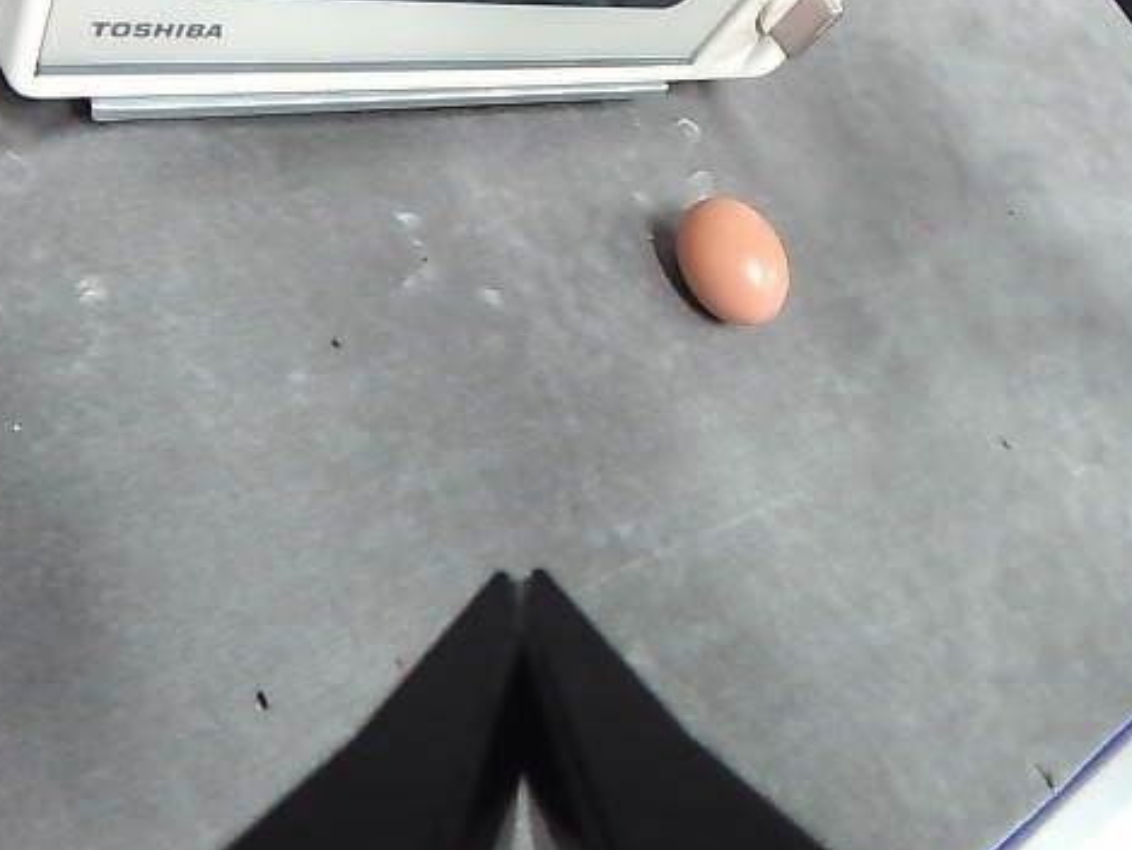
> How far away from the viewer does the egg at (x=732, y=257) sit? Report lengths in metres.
0.469 metres or so.
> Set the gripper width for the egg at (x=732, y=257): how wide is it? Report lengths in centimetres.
Close to 4.6 centimetres.
